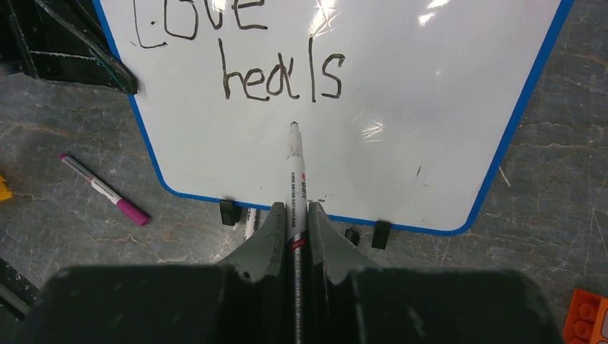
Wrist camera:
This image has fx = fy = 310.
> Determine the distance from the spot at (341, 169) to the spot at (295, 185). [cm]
11.7cm
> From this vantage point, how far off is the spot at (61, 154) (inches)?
14.8in
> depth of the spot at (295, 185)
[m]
0.146m
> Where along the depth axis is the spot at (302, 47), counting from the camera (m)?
0.204m
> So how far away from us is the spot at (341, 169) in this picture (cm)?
25.7cm
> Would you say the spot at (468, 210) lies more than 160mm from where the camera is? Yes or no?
Yes
